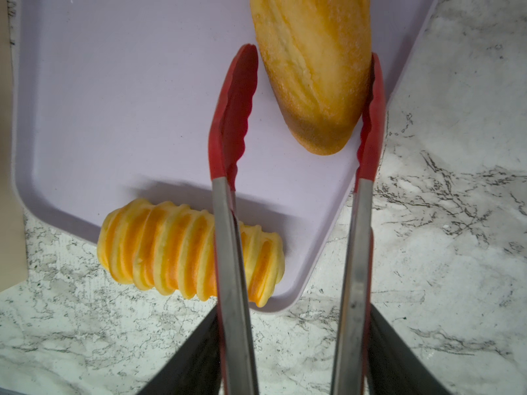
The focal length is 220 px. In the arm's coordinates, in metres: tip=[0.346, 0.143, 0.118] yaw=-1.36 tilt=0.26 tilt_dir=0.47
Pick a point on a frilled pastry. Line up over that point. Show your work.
Frilled pastry: pixel (156, 242)
Going straight down, the gripper lands at: (300, 223)
Offset right in the picture ≈ -0.106 m
Offset up in the picture ≈ -0.002 m
Picture right, in the arm's axes = (cos(yaw), sin(yaw)) = (cos(-1.36), sin(-1.36)) = (0.209, -0.978)
Picture up, in the arm's axes = (-sin(yaw), cos(yaw)) = (0.978, 0.209)
Move = offset right · picture right + offset up · picture up = -0.106 · (0.209, -0.978) + (-0.002) · (0.978, 0.209) = (-0.024, 0.103) m
Goal = tip + move = (0.346, 0.143) + (-0.024, 0.103) = (0.322, 0.246) m
Length of the move = √((-0.024)² + 0.103²) = 0.106 m
Already lined up (within 0.02 m)? 0.106 ≥ 0.02, so no
